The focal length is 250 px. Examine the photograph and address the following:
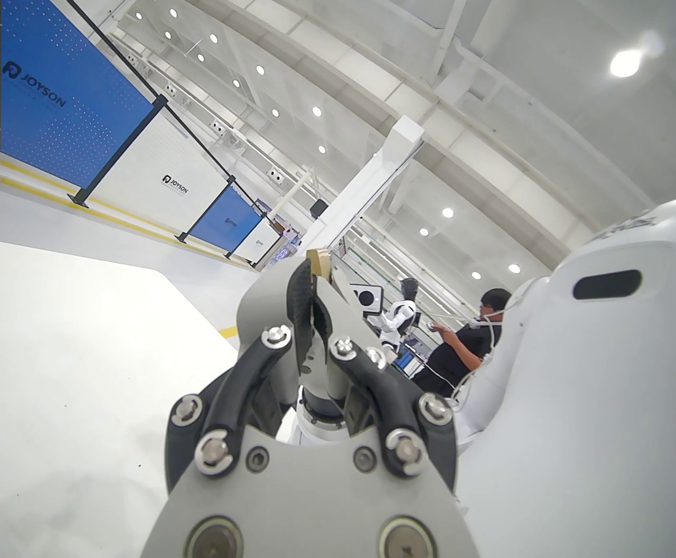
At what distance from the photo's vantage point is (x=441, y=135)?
13.447 feet

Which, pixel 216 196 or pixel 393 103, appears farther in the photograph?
pixel 393 103

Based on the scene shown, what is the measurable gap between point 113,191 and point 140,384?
8.732 feet

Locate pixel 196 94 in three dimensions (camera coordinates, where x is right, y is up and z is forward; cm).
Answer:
(-322.3, 488.5, 632.7)

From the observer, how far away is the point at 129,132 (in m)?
1.98

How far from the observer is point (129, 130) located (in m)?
1.96

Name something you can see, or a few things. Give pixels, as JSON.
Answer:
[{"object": "key", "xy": [318, 262]}]

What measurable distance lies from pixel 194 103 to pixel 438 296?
816.0 centimetres

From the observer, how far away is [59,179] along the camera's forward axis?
1811mm

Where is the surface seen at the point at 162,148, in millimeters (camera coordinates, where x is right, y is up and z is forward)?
(-1502, 1268, 2327)

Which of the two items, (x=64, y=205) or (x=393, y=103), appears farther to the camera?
(x=393, y=103)

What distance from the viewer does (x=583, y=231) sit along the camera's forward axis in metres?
3.92

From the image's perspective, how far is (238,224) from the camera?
426.5cm

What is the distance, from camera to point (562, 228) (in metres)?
3.95

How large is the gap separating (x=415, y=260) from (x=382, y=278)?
98.7 cm

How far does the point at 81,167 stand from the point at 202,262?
1651 mm

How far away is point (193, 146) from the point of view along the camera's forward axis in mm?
2561
